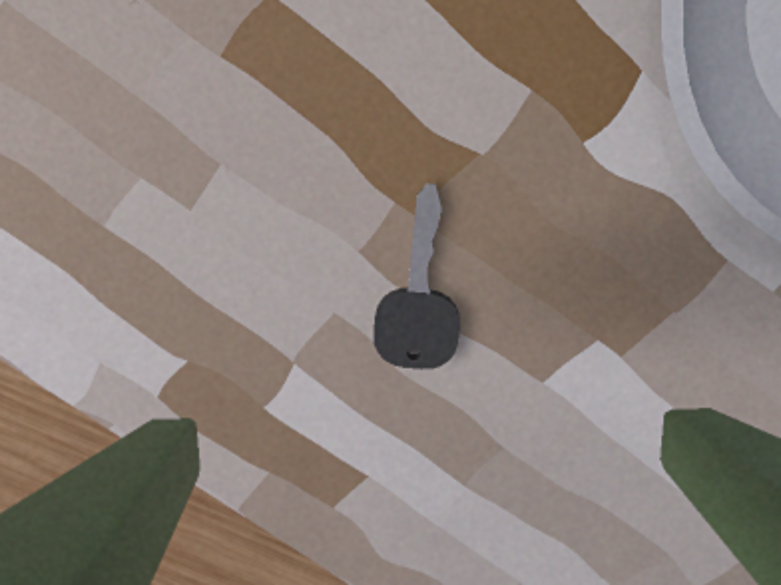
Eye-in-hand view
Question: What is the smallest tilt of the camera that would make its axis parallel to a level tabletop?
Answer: Around 66 deg.

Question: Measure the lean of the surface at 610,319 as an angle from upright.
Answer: Around 90 deg.

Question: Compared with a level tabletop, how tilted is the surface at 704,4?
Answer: Around 32 deg.

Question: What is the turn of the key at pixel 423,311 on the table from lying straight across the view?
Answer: Around 85 deg.

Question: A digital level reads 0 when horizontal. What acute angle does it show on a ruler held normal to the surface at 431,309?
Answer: Around 90 deg.

